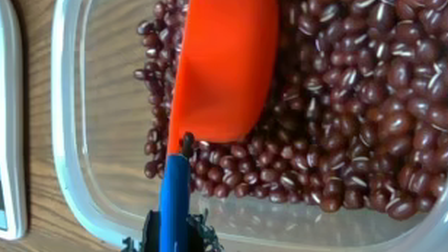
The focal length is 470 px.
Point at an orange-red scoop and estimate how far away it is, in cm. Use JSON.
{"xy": [230, 25], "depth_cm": 14.9}
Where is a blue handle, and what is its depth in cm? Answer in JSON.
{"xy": [176, 193], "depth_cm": 8.8}
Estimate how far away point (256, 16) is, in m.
0.151
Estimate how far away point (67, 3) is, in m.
0.190
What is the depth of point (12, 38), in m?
0.372
